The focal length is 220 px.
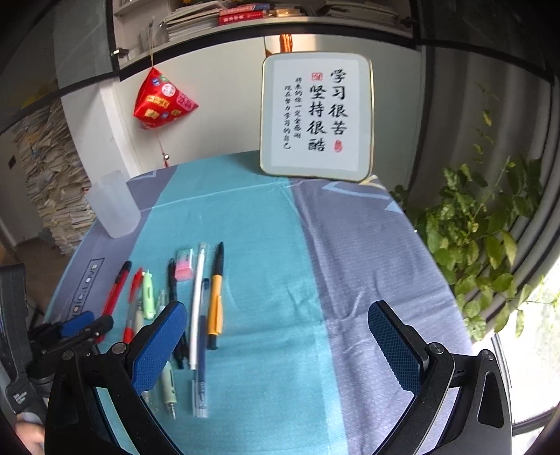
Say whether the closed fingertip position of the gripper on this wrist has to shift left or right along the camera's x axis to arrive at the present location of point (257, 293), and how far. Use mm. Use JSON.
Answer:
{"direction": "left", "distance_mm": 22}

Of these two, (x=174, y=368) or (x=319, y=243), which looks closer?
(x=174, y=368)

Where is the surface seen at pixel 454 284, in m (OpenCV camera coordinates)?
(0.440, 0.112, 0.397)

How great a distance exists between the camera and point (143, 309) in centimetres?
19.3

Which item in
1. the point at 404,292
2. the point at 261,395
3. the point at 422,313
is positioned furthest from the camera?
the point at 404,292

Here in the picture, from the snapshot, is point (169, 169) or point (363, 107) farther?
point (169, 169)

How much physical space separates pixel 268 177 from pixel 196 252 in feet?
0.611

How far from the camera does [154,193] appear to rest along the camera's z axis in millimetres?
390

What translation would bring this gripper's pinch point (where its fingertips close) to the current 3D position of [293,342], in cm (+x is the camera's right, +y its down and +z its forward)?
(1.2, 5.1, 3.9)

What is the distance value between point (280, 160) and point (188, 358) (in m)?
0.323

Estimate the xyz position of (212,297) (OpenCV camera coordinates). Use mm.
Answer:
(-64, 58, 201)

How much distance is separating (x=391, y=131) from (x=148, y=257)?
0.806 metres

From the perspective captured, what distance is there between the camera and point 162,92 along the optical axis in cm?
42.4

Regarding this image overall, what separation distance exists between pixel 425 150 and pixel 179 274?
918 millimetres

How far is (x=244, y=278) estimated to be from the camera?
0.224m

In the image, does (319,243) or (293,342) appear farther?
(319,243)

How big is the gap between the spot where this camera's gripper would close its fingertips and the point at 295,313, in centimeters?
6.9

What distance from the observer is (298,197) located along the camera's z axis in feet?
1.040

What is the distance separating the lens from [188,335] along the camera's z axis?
0.177 metres

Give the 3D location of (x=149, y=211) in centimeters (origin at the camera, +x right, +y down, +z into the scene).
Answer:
(-23.2, -5.0, 34.0)

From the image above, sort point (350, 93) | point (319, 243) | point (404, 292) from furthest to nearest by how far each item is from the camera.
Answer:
point (350, 93) → point (319, 243) → point (404, 292)

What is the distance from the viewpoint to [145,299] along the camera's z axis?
0.647 feet

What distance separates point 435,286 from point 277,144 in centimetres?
31.9

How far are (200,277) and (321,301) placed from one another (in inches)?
5.14

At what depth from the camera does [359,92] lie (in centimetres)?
27.8

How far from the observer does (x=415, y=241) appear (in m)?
0.234

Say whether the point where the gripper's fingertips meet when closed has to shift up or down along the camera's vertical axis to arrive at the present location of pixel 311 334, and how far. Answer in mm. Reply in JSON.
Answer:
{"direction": "down", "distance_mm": 46}
